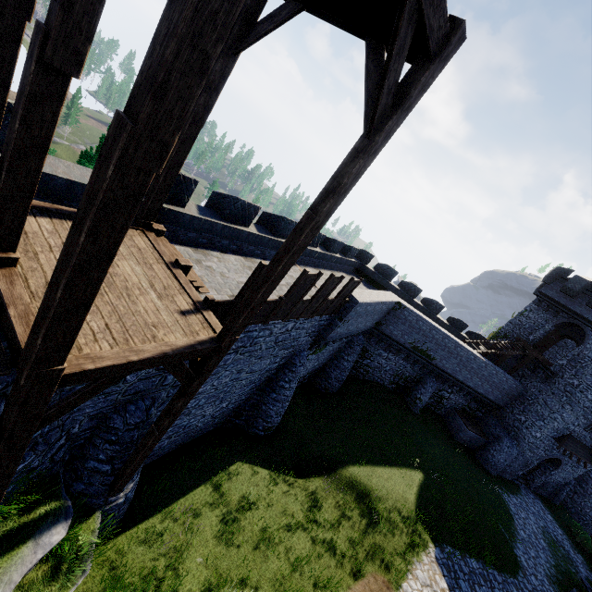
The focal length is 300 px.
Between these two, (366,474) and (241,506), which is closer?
(241,506)

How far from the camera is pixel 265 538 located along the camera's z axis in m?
11.2

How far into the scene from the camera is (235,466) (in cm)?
1341

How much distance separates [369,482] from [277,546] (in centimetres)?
666

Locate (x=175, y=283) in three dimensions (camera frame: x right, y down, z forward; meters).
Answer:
(-2.64, -0.27, 6.47)

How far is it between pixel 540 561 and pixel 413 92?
93.1ft

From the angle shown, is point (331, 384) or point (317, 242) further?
point (331, 384)

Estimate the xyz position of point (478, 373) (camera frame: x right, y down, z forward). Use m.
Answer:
(15.22, 6.43, 24.66)

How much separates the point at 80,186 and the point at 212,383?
6874mm

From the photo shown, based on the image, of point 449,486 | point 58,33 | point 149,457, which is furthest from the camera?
point 449,486

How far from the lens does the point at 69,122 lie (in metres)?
72.9

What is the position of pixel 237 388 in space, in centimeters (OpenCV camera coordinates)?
(-249, 389, 1252)

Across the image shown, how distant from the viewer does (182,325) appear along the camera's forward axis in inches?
220

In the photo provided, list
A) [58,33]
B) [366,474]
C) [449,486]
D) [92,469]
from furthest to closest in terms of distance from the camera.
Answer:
[449,486] → [366,474] → [92,469] → [58,33]

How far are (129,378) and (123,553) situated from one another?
5949 millimetres

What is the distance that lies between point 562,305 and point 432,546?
962 inches

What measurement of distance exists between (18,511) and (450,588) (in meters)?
16.4

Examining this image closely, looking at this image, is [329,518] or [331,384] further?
[331,384]

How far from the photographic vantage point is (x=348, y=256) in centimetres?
2078

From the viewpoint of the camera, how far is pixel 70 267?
2.63m

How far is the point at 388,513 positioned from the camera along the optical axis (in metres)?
14.7

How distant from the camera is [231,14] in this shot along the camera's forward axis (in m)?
2.07

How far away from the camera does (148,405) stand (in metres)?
7.84
